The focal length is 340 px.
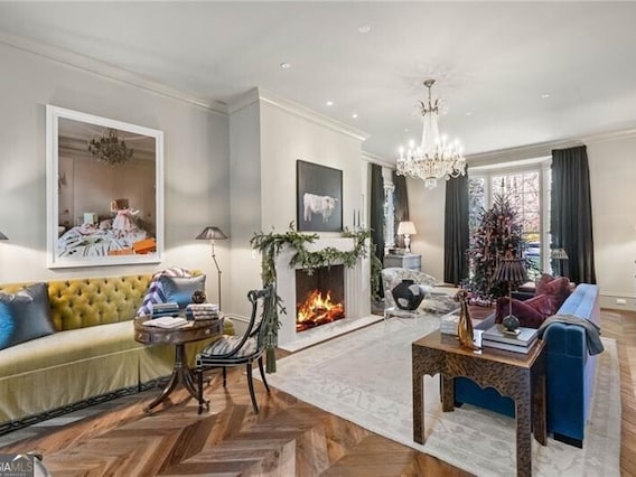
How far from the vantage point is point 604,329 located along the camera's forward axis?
191 inches

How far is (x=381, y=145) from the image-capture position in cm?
679

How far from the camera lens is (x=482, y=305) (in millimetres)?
4564

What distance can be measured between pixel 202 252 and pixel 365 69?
9.89 ft

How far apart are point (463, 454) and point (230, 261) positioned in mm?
3579

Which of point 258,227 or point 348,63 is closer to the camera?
point 348,63

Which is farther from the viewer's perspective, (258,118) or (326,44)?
(258,118)

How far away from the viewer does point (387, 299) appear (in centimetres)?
614

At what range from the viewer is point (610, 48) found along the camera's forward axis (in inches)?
130

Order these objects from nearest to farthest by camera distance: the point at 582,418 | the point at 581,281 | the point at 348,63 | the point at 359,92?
the point at 582,418
the point at 348,63
the point at 359,92
the point at 581,281

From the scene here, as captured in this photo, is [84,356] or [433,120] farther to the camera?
[433,120]

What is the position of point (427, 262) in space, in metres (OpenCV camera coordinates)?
(2.68, 0.59, 8.32)

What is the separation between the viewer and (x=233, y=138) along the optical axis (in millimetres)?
4798

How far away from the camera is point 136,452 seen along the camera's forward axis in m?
2.26

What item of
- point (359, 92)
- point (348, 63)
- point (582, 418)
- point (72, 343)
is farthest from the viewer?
point (359, 92)

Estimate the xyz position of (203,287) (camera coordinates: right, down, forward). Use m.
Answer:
(-1.28, 0.54, 3.84)

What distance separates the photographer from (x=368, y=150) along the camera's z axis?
23.6 feet

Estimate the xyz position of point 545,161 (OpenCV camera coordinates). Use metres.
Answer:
(4.71, -1.59, 6.99)

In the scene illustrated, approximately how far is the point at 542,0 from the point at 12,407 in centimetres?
504

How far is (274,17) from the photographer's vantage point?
9.44ft

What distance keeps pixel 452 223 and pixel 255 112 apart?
5.28 metres

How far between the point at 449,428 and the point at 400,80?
3564mm

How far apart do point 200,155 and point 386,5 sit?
292 centimetres
